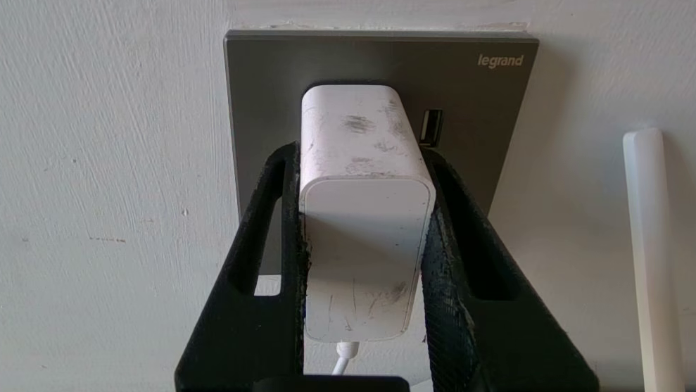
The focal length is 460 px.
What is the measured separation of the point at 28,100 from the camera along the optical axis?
0.13 meters

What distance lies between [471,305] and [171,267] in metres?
0.13

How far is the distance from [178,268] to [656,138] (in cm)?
17.4

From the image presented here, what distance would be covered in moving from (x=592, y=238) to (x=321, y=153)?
13.0cm

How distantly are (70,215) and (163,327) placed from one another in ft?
0.21

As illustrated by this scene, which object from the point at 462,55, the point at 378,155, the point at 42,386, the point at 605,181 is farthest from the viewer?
the point at 42,386

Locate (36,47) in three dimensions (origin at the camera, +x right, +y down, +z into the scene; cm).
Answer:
(-8.8, -4.2, 12.1)

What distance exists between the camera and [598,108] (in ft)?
0.49

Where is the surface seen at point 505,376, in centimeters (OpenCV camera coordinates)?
(2.3, 2.6, 6.8)

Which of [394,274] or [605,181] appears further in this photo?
[605,181]

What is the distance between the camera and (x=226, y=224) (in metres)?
0.16

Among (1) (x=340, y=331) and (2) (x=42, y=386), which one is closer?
(1) (x=340, y=331)

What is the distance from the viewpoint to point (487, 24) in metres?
0.13

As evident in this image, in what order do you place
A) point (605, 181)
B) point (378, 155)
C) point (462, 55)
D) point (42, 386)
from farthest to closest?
point (42, 386)
point (605, 181)
point (462, 55)
point (378, 155)

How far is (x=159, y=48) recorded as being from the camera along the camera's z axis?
12.4cm

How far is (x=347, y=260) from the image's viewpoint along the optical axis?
10.8 cm

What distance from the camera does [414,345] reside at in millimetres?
214

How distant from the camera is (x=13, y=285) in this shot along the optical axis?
17.3cm

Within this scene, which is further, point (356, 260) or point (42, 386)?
point (42, 386)

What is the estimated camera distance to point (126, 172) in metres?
0.15

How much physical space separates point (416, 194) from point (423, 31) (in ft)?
0.18

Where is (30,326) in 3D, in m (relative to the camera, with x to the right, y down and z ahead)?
(-0.137, 0.056, 0.188)

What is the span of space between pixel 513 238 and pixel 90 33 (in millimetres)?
159
